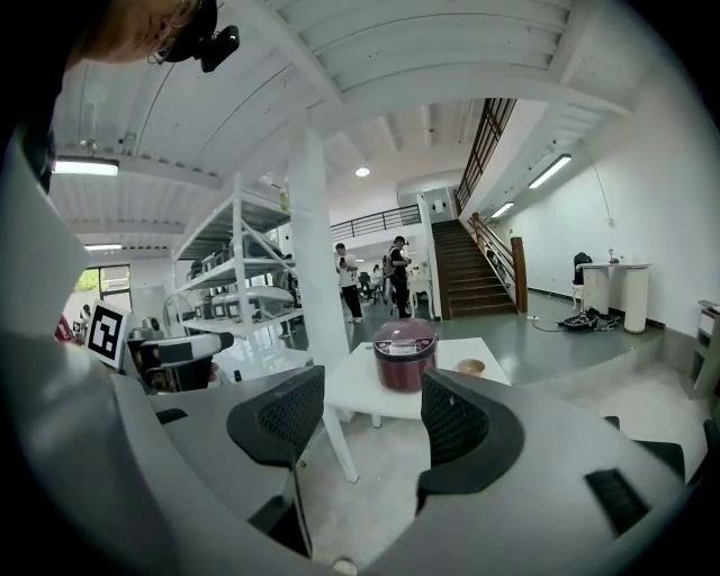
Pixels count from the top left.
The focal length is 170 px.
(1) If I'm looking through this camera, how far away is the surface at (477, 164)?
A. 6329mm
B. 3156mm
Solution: B
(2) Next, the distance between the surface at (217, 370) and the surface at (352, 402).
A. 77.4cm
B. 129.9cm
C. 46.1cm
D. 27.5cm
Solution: B
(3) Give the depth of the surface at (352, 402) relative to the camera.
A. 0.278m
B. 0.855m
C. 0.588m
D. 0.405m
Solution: C
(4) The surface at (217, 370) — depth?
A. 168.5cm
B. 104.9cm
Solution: B
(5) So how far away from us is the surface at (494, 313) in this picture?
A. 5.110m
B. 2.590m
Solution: B
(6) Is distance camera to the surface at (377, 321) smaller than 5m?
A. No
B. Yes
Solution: B
